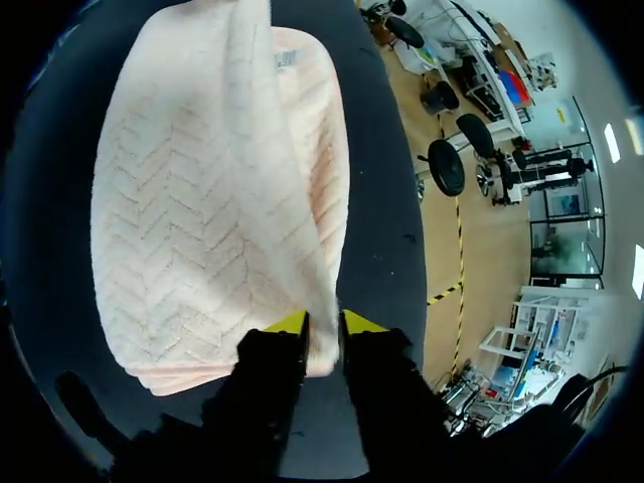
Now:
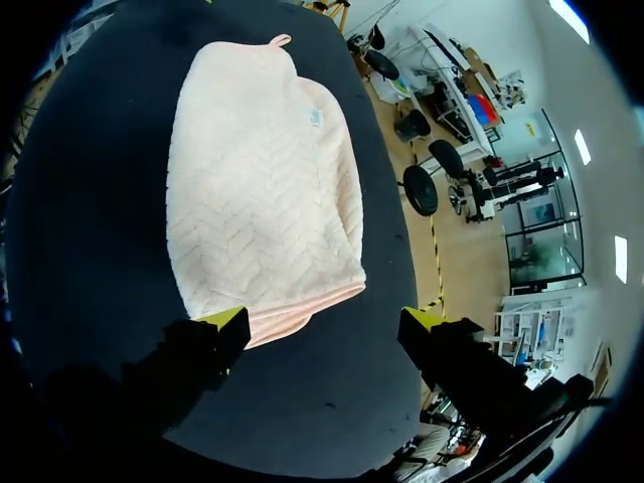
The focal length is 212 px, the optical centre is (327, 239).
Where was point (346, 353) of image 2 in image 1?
[320, 385]
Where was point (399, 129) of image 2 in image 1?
[426, 101]
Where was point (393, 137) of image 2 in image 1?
[420, 109]
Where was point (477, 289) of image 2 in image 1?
[498, 276]
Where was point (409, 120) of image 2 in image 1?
[436, 91]
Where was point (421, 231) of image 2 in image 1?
[444, 212]
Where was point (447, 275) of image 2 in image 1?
[469, 259]
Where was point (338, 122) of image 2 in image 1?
[325, 77]
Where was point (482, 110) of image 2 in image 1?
[514, 87]
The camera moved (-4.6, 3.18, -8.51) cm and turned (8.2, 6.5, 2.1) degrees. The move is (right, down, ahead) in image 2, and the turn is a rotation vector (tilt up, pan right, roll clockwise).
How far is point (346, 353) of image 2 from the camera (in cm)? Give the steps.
Same point in image 1: (320, 385)
Lens distortion: too large to triangulate
Depth ~ 24.4 cm
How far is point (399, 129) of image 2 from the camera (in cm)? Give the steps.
Same point in image 1: (426, 101)
Lens distortion: too large to triangulate
Depth ~ 161.9 cm
